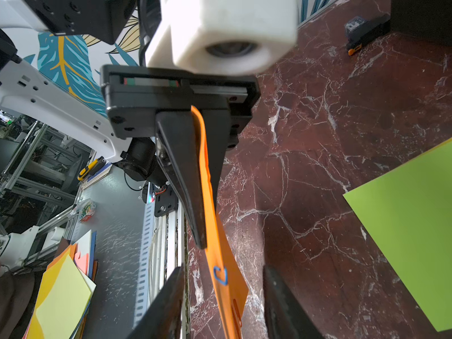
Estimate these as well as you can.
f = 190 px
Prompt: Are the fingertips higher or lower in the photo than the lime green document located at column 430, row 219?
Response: The fingertips are lower in the photo.

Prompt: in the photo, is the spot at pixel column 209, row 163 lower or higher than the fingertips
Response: The spot at pixel column 209, row 163 is higher in the photo.

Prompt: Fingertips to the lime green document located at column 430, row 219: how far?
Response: 269 mm, roughly.

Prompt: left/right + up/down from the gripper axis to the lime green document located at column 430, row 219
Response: Move the gripper 238 mm to the right and 60 mm down.

